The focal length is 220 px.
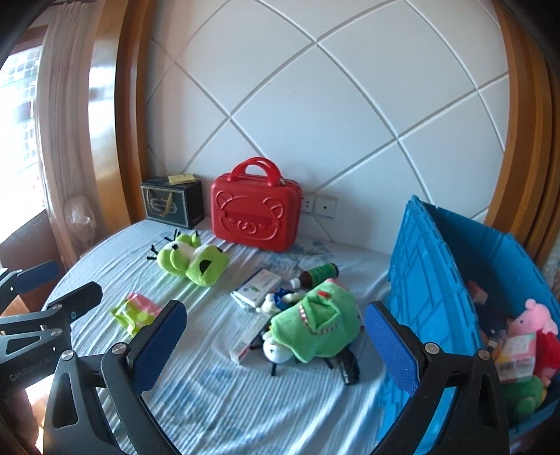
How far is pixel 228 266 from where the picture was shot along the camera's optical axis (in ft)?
2.079

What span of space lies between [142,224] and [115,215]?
0.316 m

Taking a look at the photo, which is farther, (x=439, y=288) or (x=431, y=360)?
(x=439, y=288)

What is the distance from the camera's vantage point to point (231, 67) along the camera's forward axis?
567 millimetres

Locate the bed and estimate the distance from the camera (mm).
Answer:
[217, 392], 319 mm

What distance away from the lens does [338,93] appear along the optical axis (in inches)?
20.97

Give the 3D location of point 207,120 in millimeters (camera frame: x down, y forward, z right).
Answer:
(-445, 699, -260)

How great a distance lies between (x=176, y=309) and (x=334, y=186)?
67.7 centimetres

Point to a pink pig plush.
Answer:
(534, 320)

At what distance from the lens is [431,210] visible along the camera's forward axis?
450 millimetres

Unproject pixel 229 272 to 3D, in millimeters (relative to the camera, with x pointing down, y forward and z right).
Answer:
(100, 612, -134)

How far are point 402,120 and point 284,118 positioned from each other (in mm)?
385

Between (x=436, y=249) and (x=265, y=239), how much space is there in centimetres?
49.0

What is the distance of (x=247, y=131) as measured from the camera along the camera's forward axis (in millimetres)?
681

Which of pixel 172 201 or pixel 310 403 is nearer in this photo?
pixel 310 403

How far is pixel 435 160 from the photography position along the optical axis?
52.4 centimetres

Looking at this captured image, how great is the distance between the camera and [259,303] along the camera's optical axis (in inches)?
19.41

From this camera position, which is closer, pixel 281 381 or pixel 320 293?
pixel 281 381

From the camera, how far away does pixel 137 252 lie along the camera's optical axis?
2.139 feet
